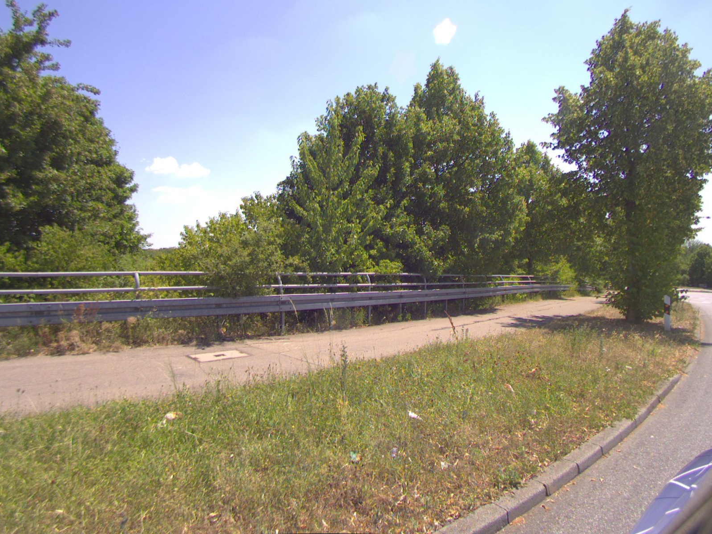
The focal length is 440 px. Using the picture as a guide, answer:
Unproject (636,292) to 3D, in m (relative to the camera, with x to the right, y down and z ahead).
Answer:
(7.55, 0.67, 12.45)

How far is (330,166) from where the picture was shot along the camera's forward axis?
35.4ft

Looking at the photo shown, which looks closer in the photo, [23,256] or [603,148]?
[23,256]

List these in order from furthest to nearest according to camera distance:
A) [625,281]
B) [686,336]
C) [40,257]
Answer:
1. [625,281]
2. [686,336]
3. [40,257]

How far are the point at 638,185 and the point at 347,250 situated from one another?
757 cm

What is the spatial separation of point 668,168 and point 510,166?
445 centimetres

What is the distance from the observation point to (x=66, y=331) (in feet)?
20.4

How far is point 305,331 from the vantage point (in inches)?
341

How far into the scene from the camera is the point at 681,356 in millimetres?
7725

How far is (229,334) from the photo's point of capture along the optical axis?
7890 mm

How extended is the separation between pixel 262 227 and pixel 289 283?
1.39 meters

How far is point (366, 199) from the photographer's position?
12.2 metres

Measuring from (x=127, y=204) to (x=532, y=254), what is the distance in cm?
1957

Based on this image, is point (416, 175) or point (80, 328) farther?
point (416, 175)

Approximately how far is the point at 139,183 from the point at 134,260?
331cm

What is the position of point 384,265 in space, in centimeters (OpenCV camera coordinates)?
(69, -3, 1097)

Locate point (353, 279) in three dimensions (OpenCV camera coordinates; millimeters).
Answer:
(-62, 291, 10515)

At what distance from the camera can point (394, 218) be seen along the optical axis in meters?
12.2

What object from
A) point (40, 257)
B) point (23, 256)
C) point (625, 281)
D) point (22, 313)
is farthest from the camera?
point (625, 281)

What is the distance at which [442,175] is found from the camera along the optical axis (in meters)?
14.5

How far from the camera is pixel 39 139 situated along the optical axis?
863cm

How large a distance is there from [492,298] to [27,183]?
14.8 metres

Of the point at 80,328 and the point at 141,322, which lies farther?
the point at 141,322
